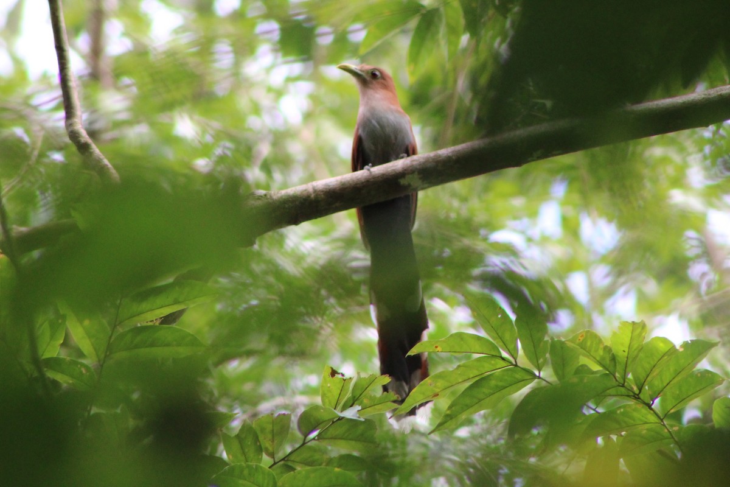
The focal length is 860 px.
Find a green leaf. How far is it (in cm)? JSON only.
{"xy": [452, 380], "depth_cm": 88.8}
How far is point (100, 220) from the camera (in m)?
0.611
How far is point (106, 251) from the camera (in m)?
0.609
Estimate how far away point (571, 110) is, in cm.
62.1
